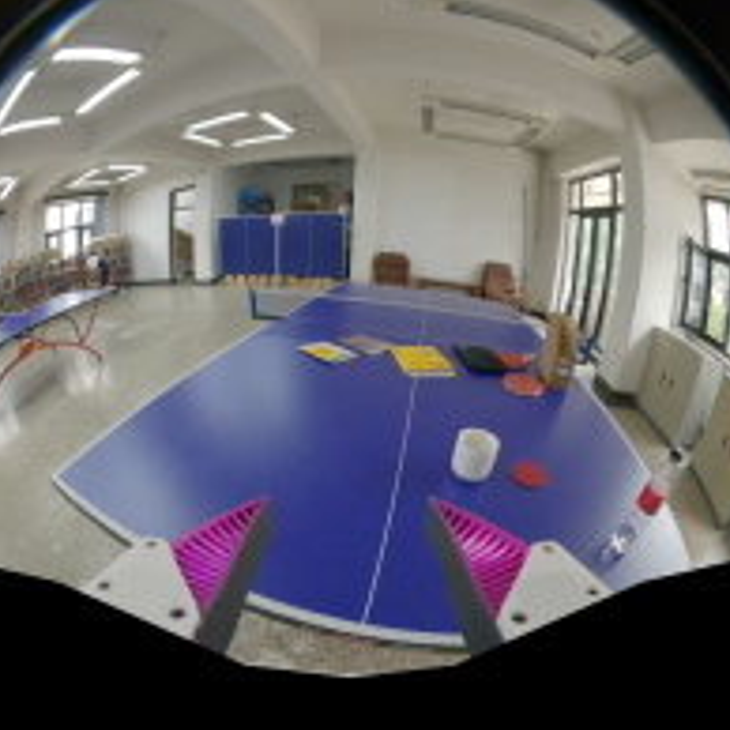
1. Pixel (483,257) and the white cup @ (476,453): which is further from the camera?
pixel (483,257)
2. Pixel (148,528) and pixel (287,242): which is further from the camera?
pixel (287,242)
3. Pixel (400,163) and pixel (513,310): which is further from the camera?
pixel (400,163)
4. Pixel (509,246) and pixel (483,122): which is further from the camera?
pixel (509,246)
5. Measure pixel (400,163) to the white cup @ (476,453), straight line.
670 centimetres
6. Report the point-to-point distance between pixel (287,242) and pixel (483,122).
469 centimetres
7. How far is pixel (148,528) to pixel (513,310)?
279 centimetres
